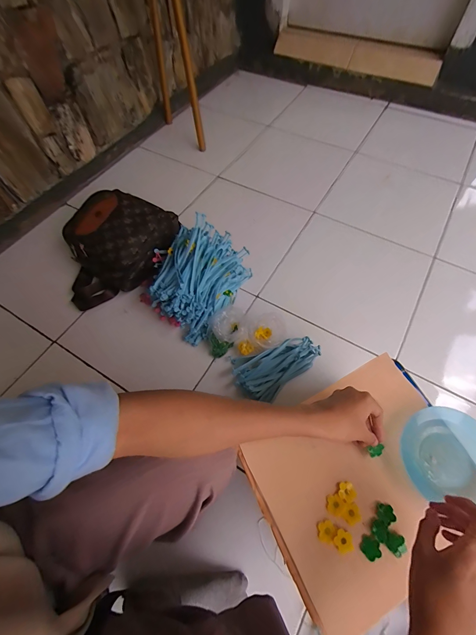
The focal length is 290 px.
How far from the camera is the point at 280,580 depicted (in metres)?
0.508

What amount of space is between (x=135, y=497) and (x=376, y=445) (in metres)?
0.306

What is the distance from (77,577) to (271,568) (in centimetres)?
34.2

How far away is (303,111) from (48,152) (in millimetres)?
1028

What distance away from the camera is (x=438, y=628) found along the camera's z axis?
0.230 metres

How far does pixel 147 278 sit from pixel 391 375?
0.661 m

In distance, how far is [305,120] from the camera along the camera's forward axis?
1235 mm

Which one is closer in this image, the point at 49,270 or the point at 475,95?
the point at 49,270

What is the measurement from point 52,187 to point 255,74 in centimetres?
108.6

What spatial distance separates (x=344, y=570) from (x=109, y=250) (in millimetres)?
772

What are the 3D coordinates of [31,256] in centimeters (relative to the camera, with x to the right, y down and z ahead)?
(-65.5, -19.1, 91.4)

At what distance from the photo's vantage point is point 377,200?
1253 mm

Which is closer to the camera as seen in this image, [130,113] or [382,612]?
[382,612]

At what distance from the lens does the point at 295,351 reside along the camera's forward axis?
2.237 feet

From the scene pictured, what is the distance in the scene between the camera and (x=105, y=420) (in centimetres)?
23.7

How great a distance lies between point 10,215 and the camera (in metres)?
0.872

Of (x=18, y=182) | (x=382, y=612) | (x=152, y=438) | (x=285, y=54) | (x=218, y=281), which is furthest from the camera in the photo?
(x=285, y=54)

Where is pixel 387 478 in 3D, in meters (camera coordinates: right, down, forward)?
(0.201, 0.217, 0.378)

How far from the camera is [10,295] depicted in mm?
863

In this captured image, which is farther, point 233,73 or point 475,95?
point 233,73

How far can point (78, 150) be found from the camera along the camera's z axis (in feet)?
3.158

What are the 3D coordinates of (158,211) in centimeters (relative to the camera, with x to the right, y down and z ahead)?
(-21.5, -28.8, 78.0)

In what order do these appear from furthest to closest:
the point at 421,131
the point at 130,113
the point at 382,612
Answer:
the point at 421,131 > the point at 130,113 > the point at 382,612
